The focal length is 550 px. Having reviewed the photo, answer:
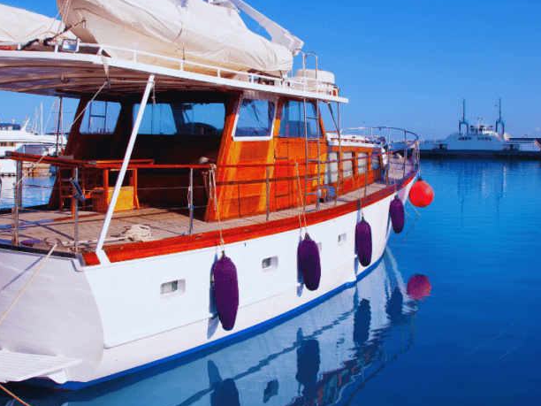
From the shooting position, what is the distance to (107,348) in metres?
6.04

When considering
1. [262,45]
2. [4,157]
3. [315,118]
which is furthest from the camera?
[315,118]

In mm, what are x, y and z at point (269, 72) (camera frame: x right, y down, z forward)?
(-18, -2148, 8978)

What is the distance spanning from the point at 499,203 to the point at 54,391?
949 inches

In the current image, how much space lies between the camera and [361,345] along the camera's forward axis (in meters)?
8.45

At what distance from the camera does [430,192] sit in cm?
1432

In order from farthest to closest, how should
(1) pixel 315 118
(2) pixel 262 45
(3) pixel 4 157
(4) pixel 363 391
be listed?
(1) pixel 315 118, (2) pixel 262 45, (4) pixel 363 391, (3) pixel 4 157

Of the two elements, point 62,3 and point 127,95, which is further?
point 127,95

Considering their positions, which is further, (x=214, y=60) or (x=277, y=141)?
(x=277, y=141)

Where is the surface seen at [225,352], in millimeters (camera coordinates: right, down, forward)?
(-635, 2137, 7833)

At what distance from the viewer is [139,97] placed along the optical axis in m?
9.43

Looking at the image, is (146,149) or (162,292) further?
(146,149)

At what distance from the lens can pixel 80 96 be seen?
30.5ft

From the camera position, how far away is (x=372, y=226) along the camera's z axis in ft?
38.6

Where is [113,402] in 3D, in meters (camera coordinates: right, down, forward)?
(-1.83, 2.32, 6.42)

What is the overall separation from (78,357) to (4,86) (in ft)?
13.4

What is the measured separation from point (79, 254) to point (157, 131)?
414cm

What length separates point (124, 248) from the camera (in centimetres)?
600

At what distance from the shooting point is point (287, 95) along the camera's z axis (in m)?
9.15

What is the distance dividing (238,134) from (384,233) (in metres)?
6.19

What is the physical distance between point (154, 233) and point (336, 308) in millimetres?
4347

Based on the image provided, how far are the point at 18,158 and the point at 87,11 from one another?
1766 millimetres

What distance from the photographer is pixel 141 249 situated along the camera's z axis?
6156 millimetres
